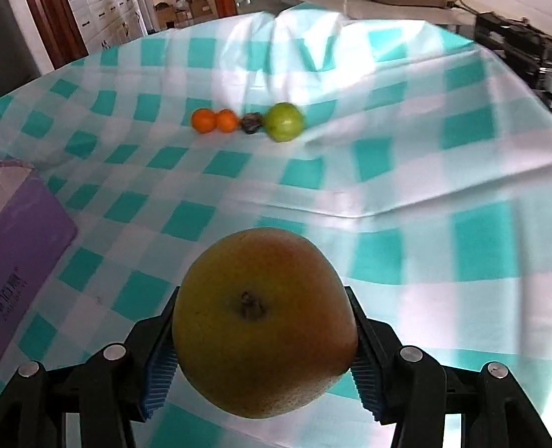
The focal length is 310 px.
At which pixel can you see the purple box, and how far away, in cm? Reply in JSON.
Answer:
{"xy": [7, 246], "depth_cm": 26.3}

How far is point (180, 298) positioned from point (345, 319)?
46 mm

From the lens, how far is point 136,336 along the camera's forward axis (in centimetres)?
8.3

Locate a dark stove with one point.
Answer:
(526, 42)

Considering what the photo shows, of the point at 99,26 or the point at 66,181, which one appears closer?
the point at 66,181

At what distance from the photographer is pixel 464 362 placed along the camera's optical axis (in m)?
0.198

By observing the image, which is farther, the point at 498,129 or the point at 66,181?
the point at 66,181

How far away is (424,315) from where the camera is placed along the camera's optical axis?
9.59 inches

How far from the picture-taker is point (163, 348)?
0.083 metres

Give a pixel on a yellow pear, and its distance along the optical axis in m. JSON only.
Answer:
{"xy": [264, 321], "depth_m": 0.068}

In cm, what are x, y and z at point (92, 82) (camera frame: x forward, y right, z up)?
(53.3, -39.9, 30.9)

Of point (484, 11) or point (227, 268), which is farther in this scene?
point (484, 11)

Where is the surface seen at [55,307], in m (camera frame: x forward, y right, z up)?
(0.300, -0.273, -0.107)

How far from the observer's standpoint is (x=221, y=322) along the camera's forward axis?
7.0cm

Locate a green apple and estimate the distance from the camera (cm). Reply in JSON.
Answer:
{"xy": [284, 121], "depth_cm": 41.8}

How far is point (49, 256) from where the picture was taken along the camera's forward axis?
0.333 meters

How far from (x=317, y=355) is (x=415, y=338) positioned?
0.216m

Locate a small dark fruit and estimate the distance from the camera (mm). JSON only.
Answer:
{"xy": [252, 122], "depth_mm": 473}

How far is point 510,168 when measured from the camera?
0.177m

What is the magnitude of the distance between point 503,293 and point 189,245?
316 mm

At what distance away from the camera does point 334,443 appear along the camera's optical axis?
0.194 m

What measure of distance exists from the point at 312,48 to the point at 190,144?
0.829 ft
